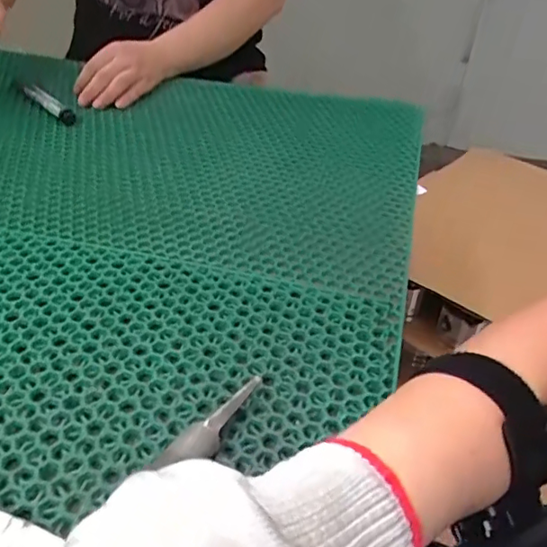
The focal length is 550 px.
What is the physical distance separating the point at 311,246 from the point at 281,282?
2.19 inches

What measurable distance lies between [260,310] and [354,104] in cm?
37.8

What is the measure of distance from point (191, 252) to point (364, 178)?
215mm

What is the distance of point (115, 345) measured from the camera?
0.35 m

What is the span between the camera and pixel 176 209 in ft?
1.55

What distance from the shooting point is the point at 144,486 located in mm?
180

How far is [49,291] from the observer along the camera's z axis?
1.248 ft

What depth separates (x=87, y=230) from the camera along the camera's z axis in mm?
443

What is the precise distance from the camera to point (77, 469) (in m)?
0.28

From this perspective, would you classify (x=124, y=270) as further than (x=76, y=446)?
Yes

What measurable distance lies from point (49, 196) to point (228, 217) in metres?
0.16

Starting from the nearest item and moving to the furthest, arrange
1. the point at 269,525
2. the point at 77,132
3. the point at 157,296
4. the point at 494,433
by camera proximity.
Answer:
the point at 269,525
the point at 494,433
the point at 157,296
the point at 77,132

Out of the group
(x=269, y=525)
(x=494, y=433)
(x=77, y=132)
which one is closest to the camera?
(x=269, y=525)

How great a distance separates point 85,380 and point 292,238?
0.669ft

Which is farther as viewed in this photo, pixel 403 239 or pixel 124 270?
pixel 403 239

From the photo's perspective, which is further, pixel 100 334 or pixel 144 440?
pixel 100 334

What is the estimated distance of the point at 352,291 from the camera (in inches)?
16.06

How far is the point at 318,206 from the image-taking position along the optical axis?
0.50 meters

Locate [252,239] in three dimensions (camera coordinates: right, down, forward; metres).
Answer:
(-0.017, -0.027, 0.444)

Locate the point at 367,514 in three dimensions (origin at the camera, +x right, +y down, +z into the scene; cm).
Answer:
(3.2, 8.2, 18.5)

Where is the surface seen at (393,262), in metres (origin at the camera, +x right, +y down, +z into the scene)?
(0.097, -0.009, 0.443)

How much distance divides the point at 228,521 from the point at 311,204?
1.218 ft

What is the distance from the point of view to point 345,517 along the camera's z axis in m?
0.18
